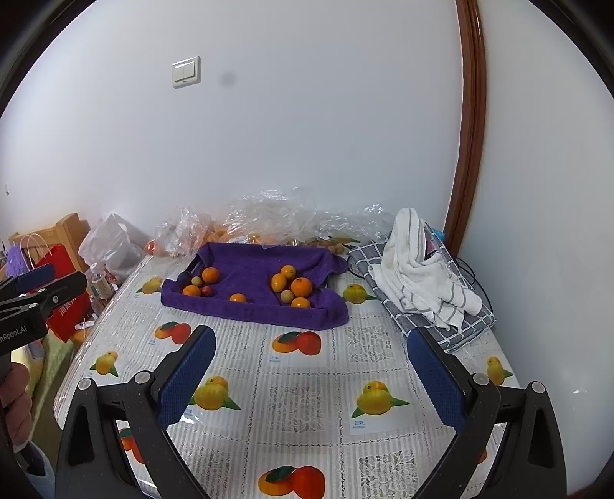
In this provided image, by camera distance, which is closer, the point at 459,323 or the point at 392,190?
the point at 459,323

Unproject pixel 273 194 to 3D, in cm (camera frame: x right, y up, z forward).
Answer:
(-9.7, 17.2, 58.4)

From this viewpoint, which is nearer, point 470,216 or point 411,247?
point 411,247

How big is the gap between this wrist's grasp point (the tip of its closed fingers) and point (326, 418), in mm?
234

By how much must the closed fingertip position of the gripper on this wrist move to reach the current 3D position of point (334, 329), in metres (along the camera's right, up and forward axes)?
(0.041, -0.087, 0.286)

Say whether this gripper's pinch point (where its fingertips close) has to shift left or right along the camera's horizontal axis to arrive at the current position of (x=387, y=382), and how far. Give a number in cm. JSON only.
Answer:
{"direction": "right", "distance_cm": 11.7}

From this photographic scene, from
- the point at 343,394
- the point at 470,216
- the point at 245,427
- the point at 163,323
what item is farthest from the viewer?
the point at 470,216

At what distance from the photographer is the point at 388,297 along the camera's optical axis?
0.444 m

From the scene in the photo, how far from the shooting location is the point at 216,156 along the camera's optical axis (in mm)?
573

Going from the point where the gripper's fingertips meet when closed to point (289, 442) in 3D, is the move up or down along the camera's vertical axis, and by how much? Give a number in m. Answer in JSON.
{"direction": "down", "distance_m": 0.202}

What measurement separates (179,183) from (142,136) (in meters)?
0.218

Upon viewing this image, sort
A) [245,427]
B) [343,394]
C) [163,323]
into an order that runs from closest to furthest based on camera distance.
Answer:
[245,427]
[343,394]
[163,323]

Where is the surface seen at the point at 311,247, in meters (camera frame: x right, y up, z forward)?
(0.000, 0.032, 0.572)

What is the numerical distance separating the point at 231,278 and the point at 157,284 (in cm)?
19.9

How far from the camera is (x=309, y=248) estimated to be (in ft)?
1.871

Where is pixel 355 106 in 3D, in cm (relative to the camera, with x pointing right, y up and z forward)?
(11.3, 39.1, 50.2)

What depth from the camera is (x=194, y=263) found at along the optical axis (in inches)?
20.77

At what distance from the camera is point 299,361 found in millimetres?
358

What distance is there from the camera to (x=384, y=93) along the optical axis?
1.562 feet

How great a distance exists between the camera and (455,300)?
384 mm

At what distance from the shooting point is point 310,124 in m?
0.532

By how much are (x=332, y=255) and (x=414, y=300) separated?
22.5 cm

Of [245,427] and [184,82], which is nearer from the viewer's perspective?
[245,427]

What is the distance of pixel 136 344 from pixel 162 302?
118 mm

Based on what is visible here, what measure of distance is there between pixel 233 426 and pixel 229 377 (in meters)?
0.085

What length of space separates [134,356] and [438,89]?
37.38 inches

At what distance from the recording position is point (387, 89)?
18.45 inches
